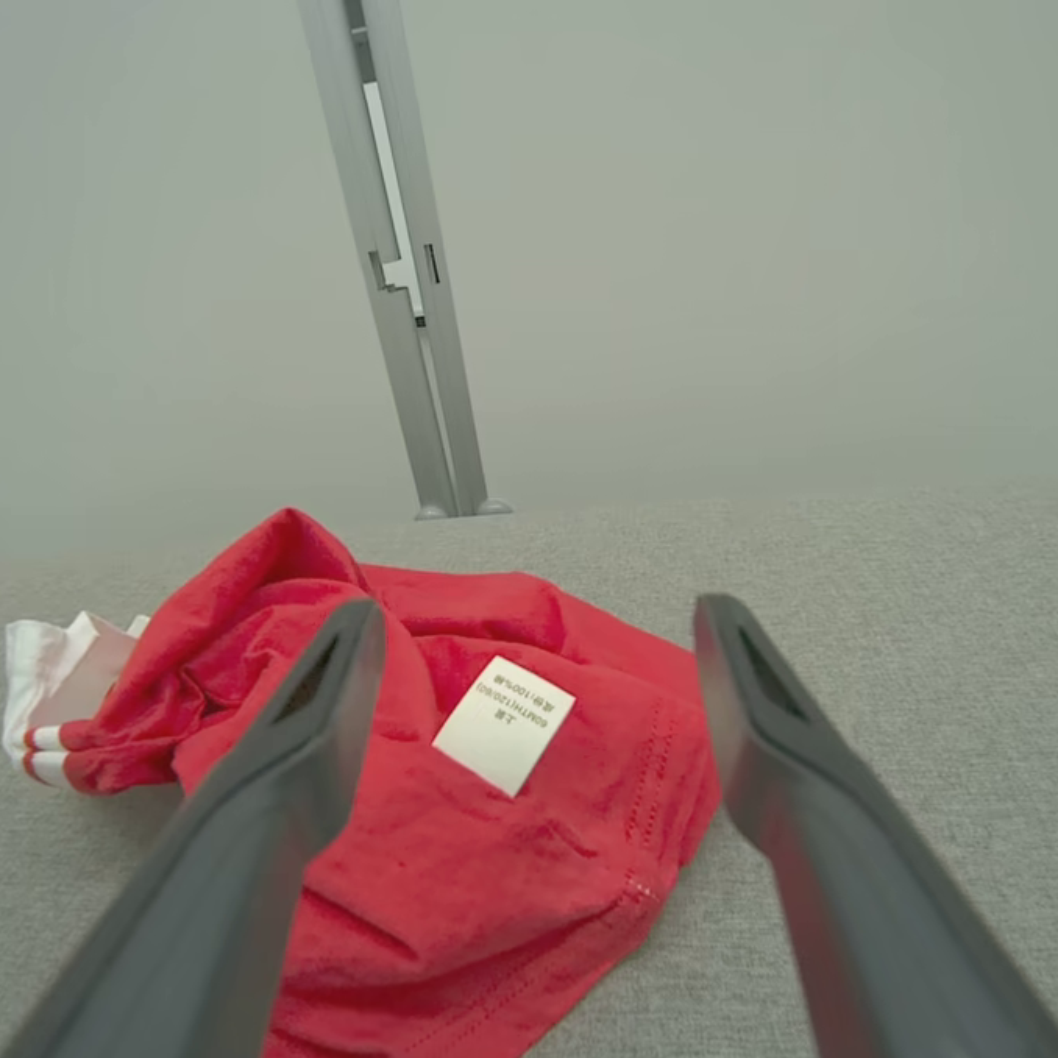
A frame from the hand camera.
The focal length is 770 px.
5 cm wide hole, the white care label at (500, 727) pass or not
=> yes
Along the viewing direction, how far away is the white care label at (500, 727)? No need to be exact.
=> 21 cm
